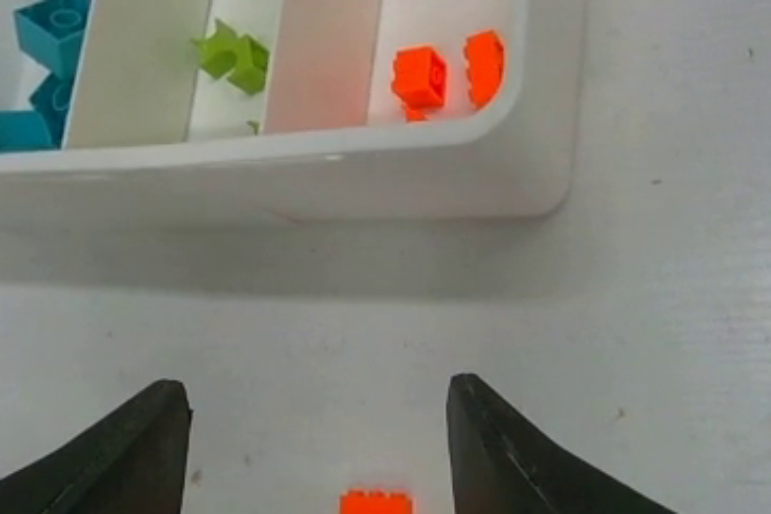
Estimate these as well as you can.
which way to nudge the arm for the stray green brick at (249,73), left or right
Left.

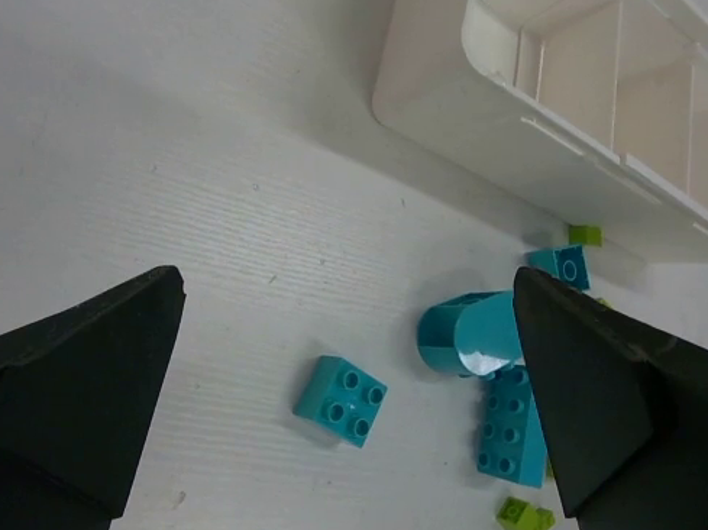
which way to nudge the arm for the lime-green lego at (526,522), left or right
Right.

